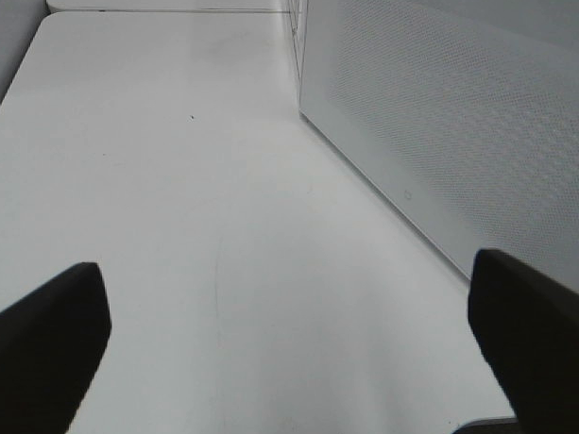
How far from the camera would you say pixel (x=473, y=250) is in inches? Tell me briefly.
15.1 inches, roughly.
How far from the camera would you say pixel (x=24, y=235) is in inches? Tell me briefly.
16.8 inches, roughly.
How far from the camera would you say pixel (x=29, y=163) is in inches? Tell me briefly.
18.9 inches, roughly.
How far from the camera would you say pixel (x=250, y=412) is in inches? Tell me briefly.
13.6 inches, roughly.
